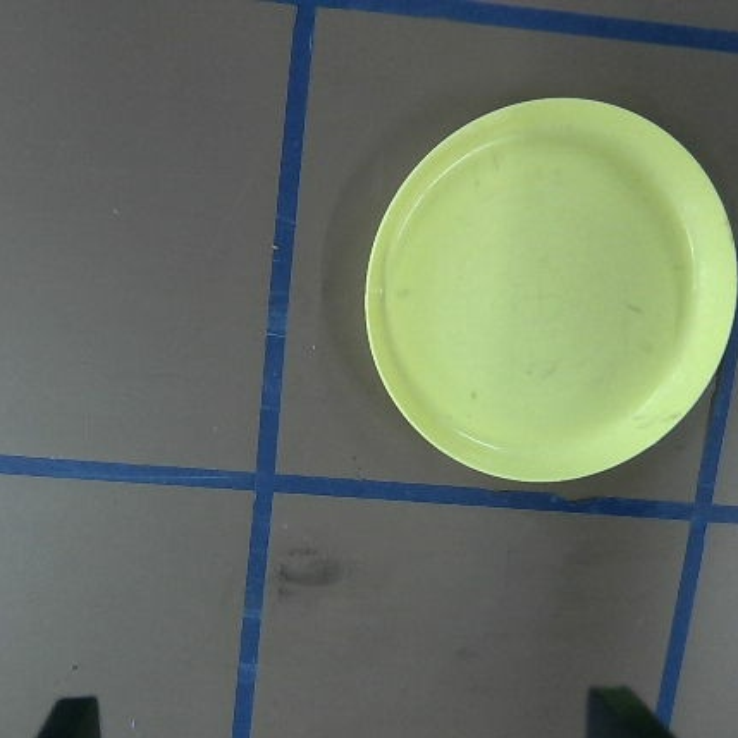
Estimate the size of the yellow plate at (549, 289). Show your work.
Real size ≈ 18.6 cm
Opposite edges: (551, 98), (551, 482)
Size in pixels = 482 - 98 = 384 px
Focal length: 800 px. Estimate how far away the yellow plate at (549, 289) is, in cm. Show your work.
Depth = focal length * real size / size in pixels = 800 * 18.6 / 384 = 38.8 cm
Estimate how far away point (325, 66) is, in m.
0.378
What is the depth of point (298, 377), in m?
0.403
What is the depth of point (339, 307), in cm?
39.8
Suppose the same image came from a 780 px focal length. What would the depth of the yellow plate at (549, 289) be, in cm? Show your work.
Depth = focal length * real size / size in pixels = 780 * 18.6 / 384 = 37.8 cm
